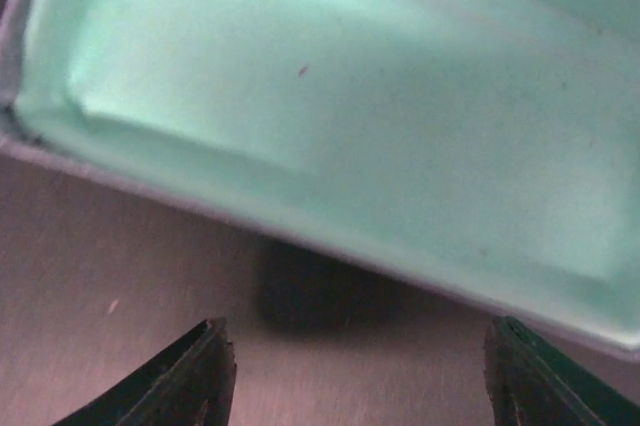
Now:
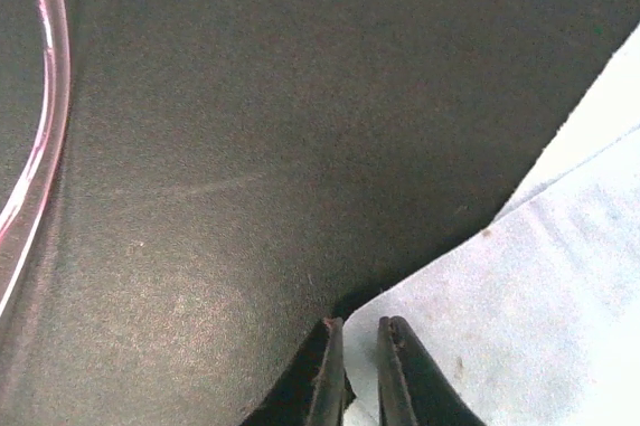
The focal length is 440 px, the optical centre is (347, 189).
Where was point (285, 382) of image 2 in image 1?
on the gripper
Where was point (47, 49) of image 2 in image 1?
out of view
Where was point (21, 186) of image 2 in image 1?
out of view
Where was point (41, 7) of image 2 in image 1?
out of view
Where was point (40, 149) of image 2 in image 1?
out of view
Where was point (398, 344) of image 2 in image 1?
on the gripper
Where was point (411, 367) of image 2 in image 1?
on the gripper
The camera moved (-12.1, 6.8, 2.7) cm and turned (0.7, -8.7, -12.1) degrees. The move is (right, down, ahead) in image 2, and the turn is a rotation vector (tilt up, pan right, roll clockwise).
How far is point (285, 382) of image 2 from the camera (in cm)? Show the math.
Match in image 1: it moves with the camera, so can't triangulate
Depth by eye ≈ 6.5 cm
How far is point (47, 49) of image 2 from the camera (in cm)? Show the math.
Match in image 1: out of view, so can't triangulate
Depth by eye ≈ 9.4 cm
